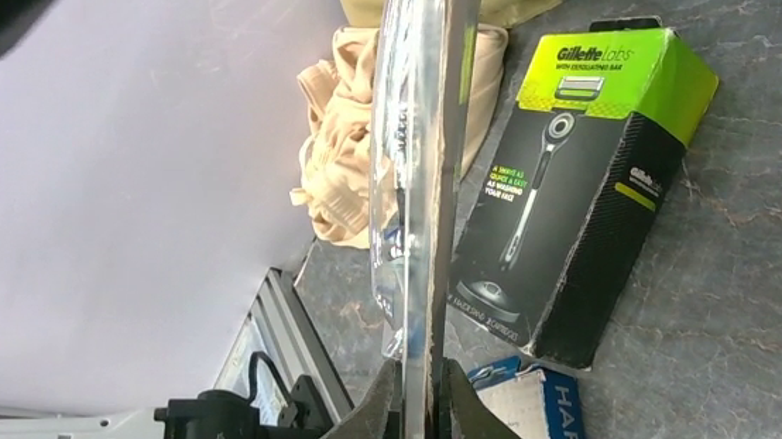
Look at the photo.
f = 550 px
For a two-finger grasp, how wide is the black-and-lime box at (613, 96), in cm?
Around 10.7 cm across.
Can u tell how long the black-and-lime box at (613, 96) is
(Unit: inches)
Around 7.6 in long.
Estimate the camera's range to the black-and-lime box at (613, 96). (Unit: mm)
Close to 293 mm.
